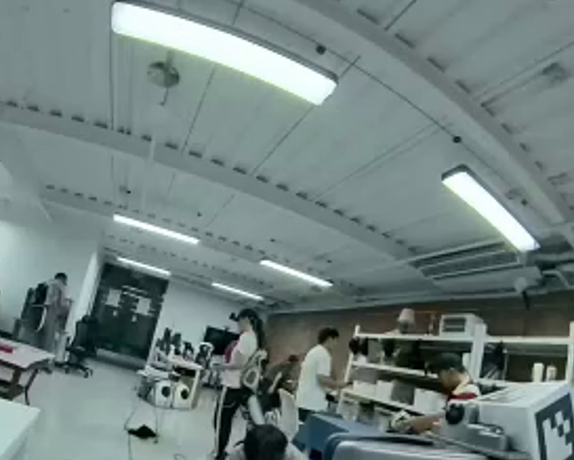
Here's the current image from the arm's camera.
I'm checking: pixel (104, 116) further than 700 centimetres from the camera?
No

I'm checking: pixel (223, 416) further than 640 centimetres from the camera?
No

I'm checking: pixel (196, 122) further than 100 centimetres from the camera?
Yes

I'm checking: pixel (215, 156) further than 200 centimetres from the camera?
Yes

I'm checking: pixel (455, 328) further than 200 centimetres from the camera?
Yes

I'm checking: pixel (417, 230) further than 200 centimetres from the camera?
Yes

